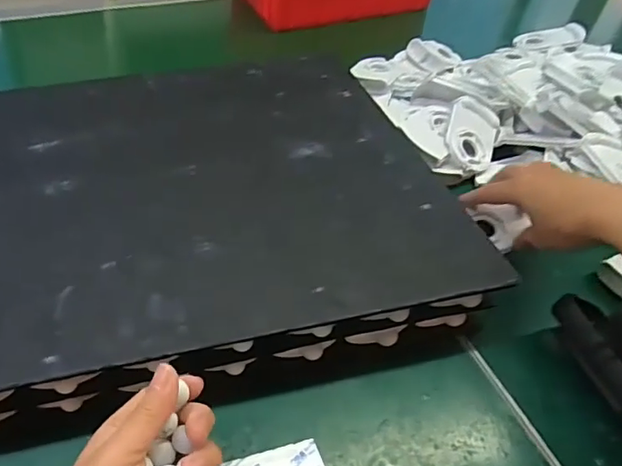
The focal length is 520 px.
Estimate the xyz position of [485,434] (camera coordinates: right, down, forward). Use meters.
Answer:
(0.119, 0.142, 0.377)

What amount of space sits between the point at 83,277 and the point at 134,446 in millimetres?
155

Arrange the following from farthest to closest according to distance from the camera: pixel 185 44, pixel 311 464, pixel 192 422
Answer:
pixel 185 44 > pixel 311 464 > pixel 192 422

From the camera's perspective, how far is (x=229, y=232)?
0.410m

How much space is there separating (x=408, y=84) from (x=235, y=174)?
0.333 metres

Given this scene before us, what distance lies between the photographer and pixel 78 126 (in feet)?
1.579

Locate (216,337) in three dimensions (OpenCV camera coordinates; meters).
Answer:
(-0.063, 0.070, 0.334)

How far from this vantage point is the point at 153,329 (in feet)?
1.074

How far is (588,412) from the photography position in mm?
402

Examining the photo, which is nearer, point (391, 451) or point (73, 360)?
point (73, 360)

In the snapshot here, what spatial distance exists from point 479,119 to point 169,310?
1.395 ft

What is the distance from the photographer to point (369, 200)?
46.0 cm

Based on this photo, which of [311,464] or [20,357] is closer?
[20,357]

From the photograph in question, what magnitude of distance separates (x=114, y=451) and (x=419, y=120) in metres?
0.487

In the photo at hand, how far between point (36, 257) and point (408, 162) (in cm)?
33.3

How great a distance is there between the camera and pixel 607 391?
15.68 inches

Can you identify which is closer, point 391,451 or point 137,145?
point 391,451

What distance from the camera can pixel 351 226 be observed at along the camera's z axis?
0.435m

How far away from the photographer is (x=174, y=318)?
337mm

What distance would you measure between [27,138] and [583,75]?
0.696 m

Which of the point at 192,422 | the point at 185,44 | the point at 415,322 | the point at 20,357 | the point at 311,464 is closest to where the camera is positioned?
the point at 192,422

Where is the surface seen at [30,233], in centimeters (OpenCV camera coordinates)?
(-22.0, -0.1, 37.9)

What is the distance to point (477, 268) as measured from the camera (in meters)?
0.411
